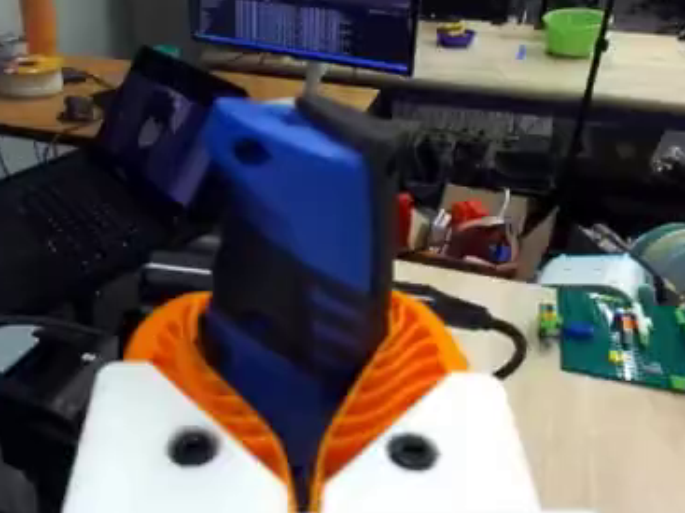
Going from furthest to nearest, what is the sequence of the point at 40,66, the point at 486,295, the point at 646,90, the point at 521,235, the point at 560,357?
the point at 646,90 > the point at 40,66 > the point at 521,235 > the point at 486,295 > the point at 560,357

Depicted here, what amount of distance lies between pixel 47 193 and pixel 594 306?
80.1cm

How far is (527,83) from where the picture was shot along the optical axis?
2390 mm

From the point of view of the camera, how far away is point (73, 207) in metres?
0.983

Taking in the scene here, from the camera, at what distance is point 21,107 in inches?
69.10

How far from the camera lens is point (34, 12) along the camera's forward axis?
76.80 inches

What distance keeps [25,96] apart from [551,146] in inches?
96.33

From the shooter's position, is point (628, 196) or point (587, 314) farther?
point (628, 196)

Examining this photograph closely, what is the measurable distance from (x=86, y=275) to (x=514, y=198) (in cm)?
81.1

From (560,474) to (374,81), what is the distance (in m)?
1.926

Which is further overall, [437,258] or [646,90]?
[646,90]

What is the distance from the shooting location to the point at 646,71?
2.592 m

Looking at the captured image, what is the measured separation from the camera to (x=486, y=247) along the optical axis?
46.49 inches

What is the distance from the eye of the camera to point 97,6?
339.7 centimetres

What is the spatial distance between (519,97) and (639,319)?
1.632 metres

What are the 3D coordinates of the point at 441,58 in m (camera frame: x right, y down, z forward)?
(0.369, -0.749, 2.631)

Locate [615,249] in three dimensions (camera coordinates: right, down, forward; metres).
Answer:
(0.419, -0.011, 1.101)

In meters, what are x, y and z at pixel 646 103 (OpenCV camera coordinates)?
(0.967, -0.490, 2.285)

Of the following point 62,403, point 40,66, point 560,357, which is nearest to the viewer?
point 62,403

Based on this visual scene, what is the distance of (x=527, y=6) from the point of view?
5.564 metres

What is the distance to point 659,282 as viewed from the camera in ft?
3.433

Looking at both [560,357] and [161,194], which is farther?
[161,194]

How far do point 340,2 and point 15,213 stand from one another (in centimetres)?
89.8
